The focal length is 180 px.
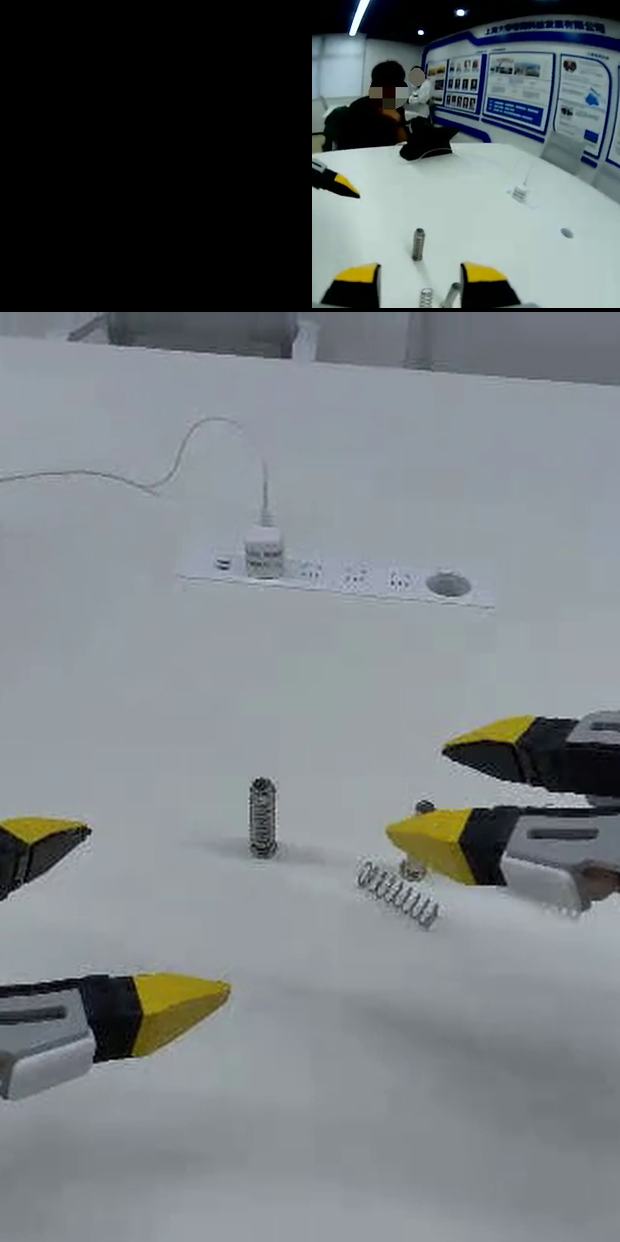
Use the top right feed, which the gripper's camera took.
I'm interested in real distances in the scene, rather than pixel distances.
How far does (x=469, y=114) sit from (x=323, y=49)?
3.70 meters

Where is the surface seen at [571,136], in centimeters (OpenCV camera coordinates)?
(123.5, -23.2, 188.4)

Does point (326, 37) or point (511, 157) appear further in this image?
point (326, 37)

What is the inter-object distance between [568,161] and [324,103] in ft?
12.38

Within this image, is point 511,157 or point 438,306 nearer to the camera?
point 438,306

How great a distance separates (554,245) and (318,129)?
15.464 ft

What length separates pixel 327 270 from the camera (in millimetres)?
158

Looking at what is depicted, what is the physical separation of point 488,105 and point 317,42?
4.10 metres

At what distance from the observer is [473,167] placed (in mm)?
666

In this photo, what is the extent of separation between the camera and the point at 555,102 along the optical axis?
200.5 centimetres

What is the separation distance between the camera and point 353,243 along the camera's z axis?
22.2cm

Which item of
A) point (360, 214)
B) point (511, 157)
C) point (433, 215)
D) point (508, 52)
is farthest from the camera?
point (508, 52)

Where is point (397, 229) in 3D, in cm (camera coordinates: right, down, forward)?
(-11.6, 13.3, 28.3)

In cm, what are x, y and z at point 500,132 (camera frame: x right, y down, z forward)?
(53.3, -33.0, 277.9)

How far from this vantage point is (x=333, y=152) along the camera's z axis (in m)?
0.57

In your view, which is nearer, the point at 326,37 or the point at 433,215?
the point at 433,215

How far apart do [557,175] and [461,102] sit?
9.362ft

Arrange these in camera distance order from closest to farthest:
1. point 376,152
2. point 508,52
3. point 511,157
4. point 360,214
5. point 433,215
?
point 360,214, point 433,215, point 376,152, point 511,157, point 508,52

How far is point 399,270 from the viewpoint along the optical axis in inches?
8.04

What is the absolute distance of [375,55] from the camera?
3669mm

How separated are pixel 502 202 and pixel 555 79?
2096 mm

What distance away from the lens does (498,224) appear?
1.200 ft

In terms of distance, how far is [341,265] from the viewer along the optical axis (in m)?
0.18
